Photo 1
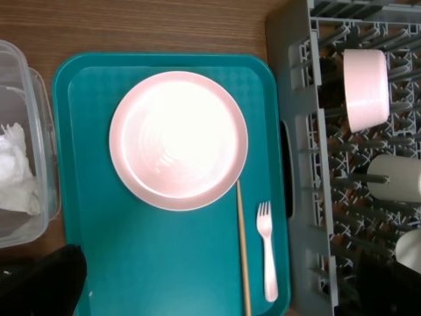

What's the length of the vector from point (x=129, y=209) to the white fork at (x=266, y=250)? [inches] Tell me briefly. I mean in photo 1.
Roughly 8.3 inches.
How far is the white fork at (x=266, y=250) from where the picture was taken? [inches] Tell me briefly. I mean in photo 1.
About 16.9 inches.
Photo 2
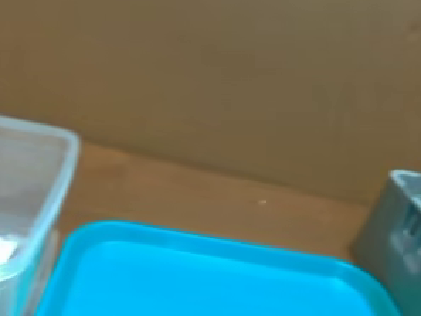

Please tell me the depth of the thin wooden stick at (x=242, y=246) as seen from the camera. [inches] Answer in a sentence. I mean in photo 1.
The thin wooden stick at (x=242, y=246) sits about 16.5 inches away.
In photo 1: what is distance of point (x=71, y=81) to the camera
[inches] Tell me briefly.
Close to 14.4 inches.
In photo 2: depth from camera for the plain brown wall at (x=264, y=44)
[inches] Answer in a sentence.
The camera is 22.6 inches from the plain brown wall at (x=264, y=44).
